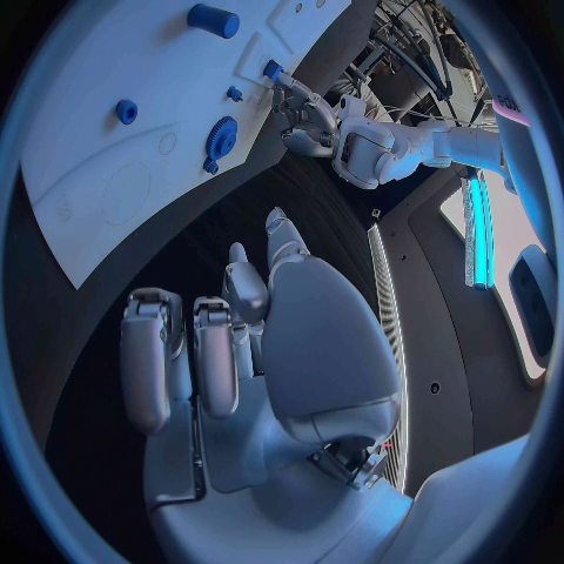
Please identify which of the point at (183,188) and the point at (411,311) is nearest the camera.
[A] the point at (411,311)
[B] the point at (183,188)
-> B
Is the point at (152,143) or the point at (411,273) the nearer one?
[A] the point at (152,143)
[B] the point at (411,273)
-> A
The point at (362,221) — depth?
[A] 2.45 m
[B] 1.38 m
[C] 4.34 m
-> A
Does the point at (391,213) lie farther from the camera than the point at (200,120)?
[A] Yes
[B] No
-> A
Kindly provide the distance between the point at (411,273) and the point at (391,213).
[A] 1.24 m
[B] 2.09 m
-> A
